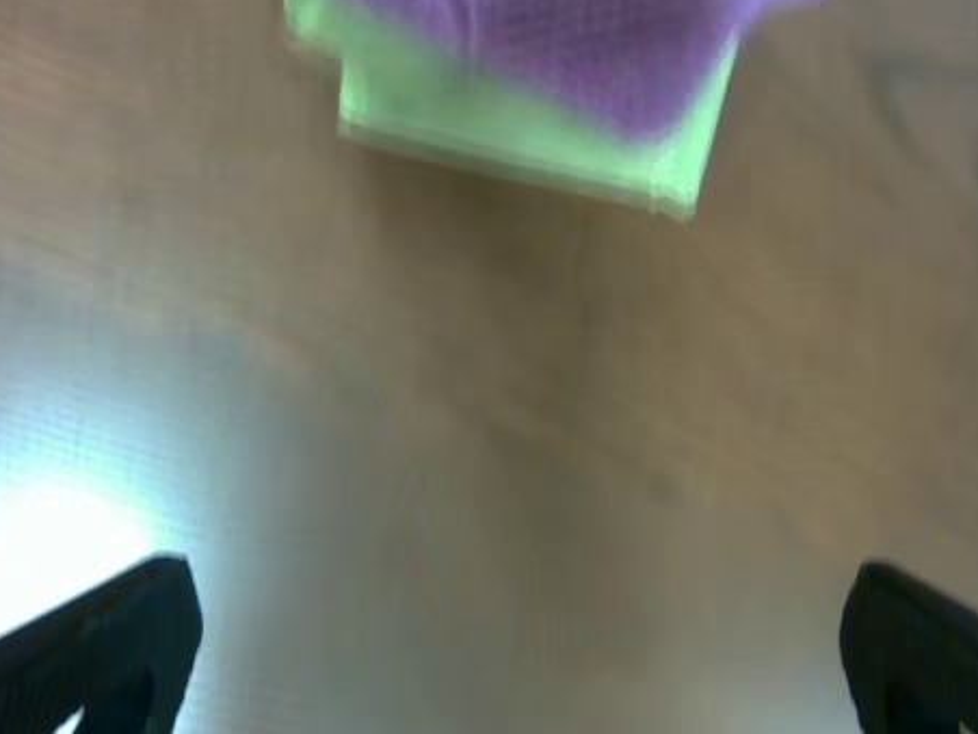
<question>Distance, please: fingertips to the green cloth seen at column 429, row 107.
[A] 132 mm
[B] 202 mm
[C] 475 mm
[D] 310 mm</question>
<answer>[B]</answer>
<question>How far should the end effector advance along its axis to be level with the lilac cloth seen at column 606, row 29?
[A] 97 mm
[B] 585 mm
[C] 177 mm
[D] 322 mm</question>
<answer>[C]</answer>
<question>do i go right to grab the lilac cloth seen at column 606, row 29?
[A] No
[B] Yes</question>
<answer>[B]</answer>
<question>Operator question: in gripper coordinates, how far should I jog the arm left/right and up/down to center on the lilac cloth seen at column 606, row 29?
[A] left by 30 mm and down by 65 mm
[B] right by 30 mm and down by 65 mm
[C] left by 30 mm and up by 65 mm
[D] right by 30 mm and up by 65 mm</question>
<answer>[D]</answer>
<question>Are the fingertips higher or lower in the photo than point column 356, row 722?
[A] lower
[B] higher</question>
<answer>[B]</answer>
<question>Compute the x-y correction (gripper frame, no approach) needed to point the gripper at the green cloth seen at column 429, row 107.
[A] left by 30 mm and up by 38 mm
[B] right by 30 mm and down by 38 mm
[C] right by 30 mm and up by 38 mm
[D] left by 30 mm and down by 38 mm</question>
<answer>[A]</answer>
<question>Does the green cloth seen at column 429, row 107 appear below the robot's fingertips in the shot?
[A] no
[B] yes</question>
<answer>[A]</answer>
